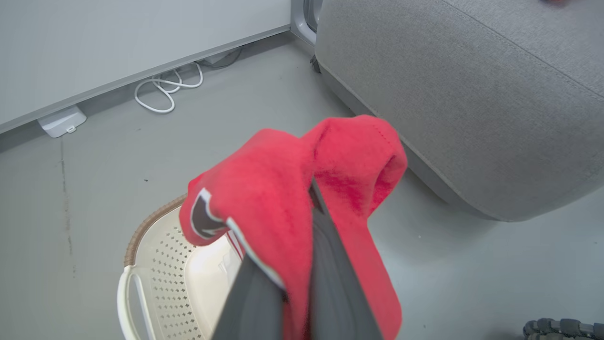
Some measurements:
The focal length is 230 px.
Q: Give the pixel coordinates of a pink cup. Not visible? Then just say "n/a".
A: n/a
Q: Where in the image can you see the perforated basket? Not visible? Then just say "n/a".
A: [158, 264]
